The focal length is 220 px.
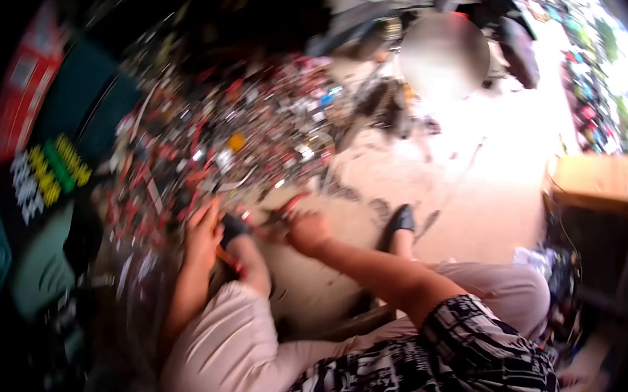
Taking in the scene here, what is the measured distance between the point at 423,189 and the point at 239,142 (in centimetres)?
53.3

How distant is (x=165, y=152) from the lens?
440 mm

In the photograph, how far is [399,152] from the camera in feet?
1.93

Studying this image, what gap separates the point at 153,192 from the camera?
1.492 ft

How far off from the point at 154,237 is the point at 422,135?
79.8 centimetres

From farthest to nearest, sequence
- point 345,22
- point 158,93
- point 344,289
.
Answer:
point 344,289 → point 158,93 → point 345,22

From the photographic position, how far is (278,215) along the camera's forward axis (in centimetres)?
53.1

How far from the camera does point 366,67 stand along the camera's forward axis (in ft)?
1.76

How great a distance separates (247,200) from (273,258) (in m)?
0.17

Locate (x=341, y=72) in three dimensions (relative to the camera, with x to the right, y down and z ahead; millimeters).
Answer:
(69, -332, 534)

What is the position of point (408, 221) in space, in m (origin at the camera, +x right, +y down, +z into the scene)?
(0.262, 0.072, 0.585)

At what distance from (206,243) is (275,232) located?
0.19 m

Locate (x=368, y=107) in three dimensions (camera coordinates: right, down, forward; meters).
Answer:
(0.140, -0.228, 0.536)

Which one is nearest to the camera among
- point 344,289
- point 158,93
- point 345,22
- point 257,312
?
point 257,312

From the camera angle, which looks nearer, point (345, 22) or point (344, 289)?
point (345, 22)

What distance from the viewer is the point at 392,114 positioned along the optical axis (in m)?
0.54

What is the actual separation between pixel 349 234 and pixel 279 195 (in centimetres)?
20.9

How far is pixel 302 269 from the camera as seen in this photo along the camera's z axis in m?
0.58

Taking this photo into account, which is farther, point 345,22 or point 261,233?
point 261,233

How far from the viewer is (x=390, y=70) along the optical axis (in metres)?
0.55

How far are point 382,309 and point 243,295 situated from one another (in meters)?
0.35

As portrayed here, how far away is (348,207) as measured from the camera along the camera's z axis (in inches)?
22.74

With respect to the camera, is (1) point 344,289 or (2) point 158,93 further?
(1) point 344,289
